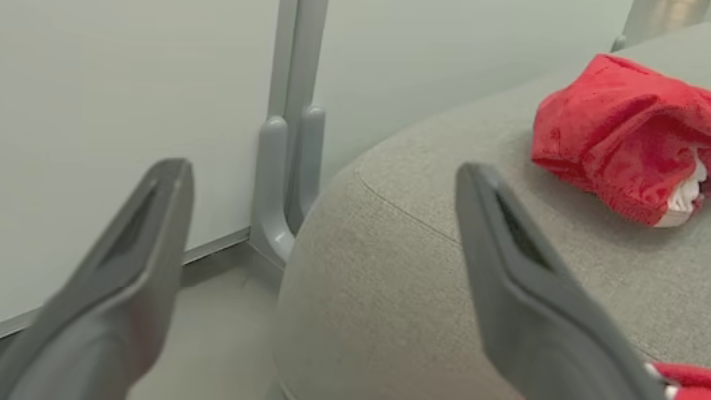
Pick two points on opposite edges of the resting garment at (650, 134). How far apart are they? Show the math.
True span ≈ 9.3 cm
Opposite edges: (619, 214), (672, 79)
Apparent span = sqrt((672 - 619)^2 + (214 - 79)^2) = 145 px
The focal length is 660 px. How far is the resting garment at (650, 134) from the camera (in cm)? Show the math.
Depth = focal length * true span / apparent span = 660 * 9.3 / 145 = 42.3 cm
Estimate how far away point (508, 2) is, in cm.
107.4
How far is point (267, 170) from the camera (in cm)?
83.3
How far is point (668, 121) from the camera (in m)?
0.41
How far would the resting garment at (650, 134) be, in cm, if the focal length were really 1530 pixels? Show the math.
Depth = focal length * true span / apparent span = 1530 * 9.3 / 145 = 98.1 cm
